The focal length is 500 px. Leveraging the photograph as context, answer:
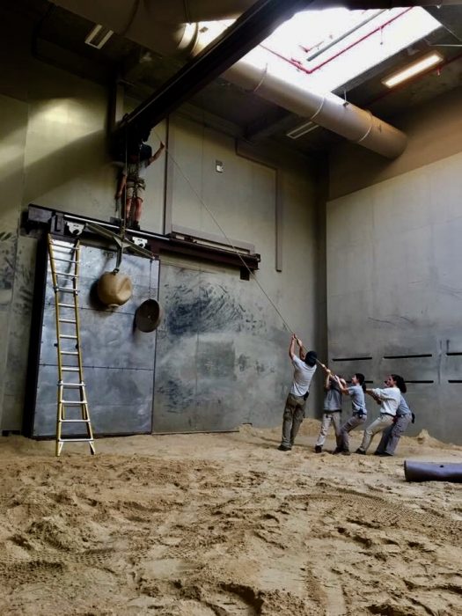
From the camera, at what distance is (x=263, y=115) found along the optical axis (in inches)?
379

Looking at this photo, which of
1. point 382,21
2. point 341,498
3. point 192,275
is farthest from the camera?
point 192,275

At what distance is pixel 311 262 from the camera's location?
1099 centimetres

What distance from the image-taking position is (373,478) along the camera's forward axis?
4617 mm

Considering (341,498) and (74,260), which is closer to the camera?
(341,498)

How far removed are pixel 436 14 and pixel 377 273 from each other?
4.55 m

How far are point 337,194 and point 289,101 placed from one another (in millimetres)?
3246

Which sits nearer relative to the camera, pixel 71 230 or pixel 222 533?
pixel 222 533

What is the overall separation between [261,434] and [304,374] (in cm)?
237

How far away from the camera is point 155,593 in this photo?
209cm

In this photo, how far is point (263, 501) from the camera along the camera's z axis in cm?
349

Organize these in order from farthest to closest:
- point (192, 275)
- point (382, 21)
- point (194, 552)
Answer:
point (192, 275)
point (382, 21)
point (194, 552)

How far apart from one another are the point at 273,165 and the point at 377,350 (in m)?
4.40

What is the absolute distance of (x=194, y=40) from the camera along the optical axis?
6.41m

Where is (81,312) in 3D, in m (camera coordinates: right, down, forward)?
(-2.22, 0.07, 7.41)

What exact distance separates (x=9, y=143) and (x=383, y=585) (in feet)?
23.8

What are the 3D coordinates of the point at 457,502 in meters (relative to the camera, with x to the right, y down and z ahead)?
(1.58, 1.36, 3.50)

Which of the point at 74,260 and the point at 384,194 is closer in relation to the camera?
the point at 74,260

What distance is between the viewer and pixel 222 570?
2271 millimetres

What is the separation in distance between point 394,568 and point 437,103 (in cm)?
897

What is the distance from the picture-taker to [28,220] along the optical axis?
716 cm

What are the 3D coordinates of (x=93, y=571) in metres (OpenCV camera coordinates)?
(-0.64, 1.23, 2.33)

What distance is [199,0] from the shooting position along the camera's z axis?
5422 mm
